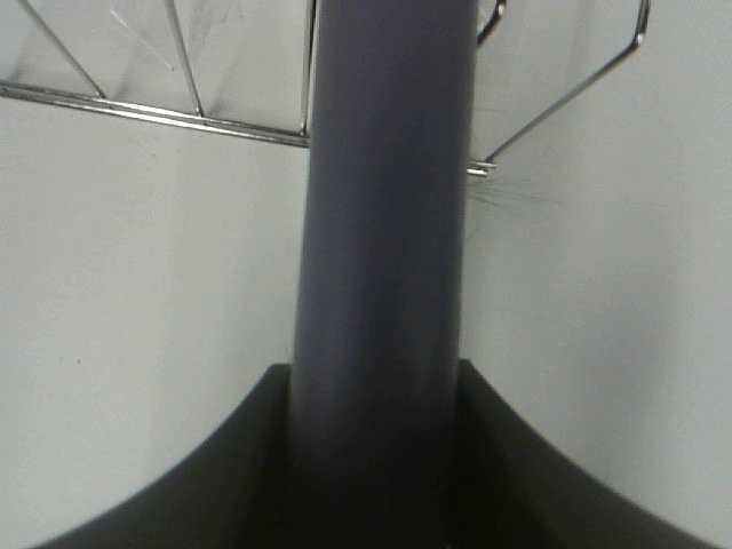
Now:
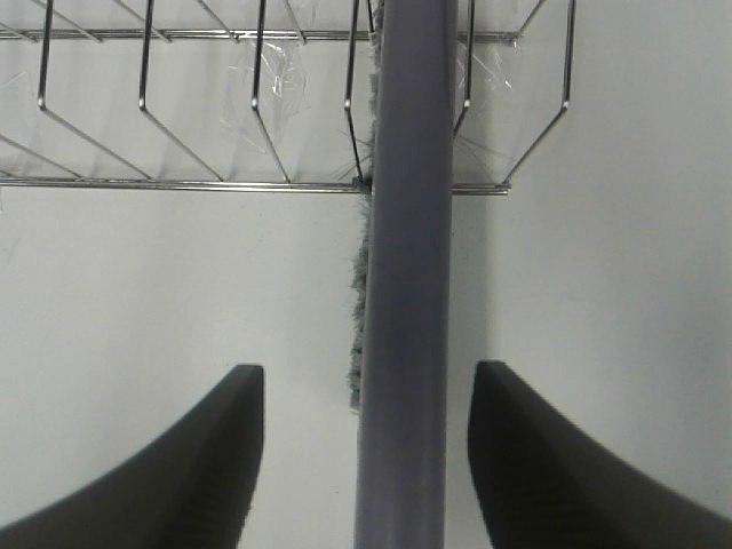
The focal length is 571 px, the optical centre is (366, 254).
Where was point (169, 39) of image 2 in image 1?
out of view
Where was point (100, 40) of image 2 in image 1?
out of view
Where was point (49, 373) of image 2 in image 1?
out of view
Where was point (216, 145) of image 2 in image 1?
[102, 48]
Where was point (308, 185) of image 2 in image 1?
[229, 124]
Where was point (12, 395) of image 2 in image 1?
out of view
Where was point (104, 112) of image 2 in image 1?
out of view
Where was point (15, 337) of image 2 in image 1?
out of view
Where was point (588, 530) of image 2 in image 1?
on the gripper
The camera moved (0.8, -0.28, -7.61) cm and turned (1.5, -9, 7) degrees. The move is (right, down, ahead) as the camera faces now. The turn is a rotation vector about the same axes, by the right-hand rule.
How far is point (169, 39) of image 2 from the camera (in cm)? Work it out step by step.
In image 1: out of view, so can't triangulate
Estimated depth ~ 31.7 cm
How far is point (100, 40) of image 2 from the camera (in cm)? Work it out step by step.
In image 1: out of view, so can't triangulate
Estimated depth ~ 31.6 cm
